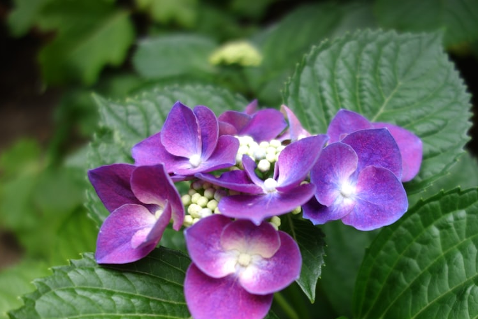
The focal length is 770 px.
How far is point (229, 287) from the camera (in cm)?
25.1
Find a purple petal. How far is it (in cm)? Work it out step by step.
Position in the image: (265, 203)
Edge pixels: (220, 211), (313, 193)
Size in pixels = sqrt((313 - 220)^2 + (211 - 193)^2) = 95 px
Physical size ≈ 3.0 cm
Depth = focal length * physical size / size in pixels = 770 * 3.0 / 95 = 24.3 cm
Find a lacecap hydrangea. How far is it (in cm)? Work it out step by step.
Position in the image: (249, 198)
Edge pixels: (99, 237), (420, 155)
Size in pixels = sqrt((420 - 99)^2 + (237 - 155)^2) = 331 px
Physical size ≈ 11.3 cm
Depth = focal length * physical size / size in pixels = 770 * 11.3 / 331 = 26.3 cm
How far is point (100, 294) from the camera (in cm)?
26.0
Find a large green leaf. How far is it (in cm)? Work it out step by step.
Position in the image: (387, 90)
Edge pixels: (302, 62), (469, 117)
Size in pixels = sqrt((469 - 302)^2 + (117 - 62)^2) = 176 px
Physical size ≈ 7.5 cm
Depth = focal length * physical size / size in pixels = 770 * 7.5 / 176 = 32.8 cm
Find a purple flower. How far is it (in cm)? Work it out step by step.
Position in the image: (272, 187)
Edge pixels: (220, 210), (327, 138)
Size in pixels = sqrt((327 - 220)^2 + (210 - 138)^2) = 129 px
Physical size ≈ 4.2 cm
Depth = focal length * physical size / size in pixels = 770 * 4.2 / 129 = 25.1 cm
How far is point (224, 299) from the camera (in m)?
0.249
